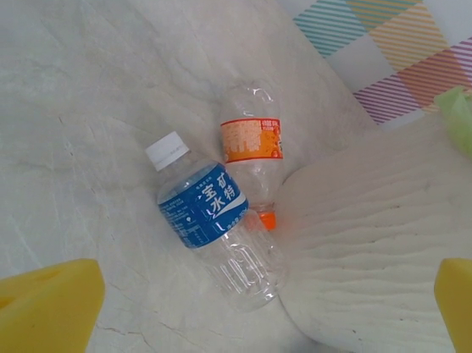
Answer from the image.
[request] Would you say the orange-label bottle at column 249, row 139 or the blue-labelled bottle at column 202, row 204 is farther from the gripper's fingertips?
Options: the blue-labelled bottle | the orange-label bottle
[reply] the orange-label bottle
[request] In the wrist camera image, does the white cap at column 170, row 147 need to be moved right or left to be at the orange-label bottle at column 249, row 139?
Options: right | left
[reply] right
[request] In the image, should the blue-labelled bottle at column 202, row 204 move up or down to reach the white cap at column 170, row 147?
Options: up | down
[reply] up
